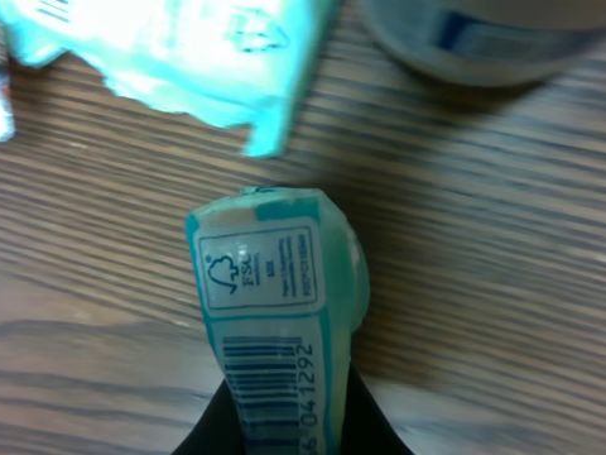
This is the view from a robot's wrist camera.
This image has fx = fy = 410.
- What's the distance to point [515, 162] from the camera position?
- Depth: 98 mm.
- Of point [34, 333] and point [378, 149], which one is farther from the camera?
- Point [34, 333], by depth.
- Please tell me the depth of point [62, 341] as seen from the camera.
- It's 127 mm away.
- How far is point [201, 412] from where the picture was taken?
- Looks like 121 mm.
- How far does the camera sit from point [85, 172]?
- 119 mm.
- Looking at this photo, what's the depth of point [549, 403]?
- 103 mm or so.
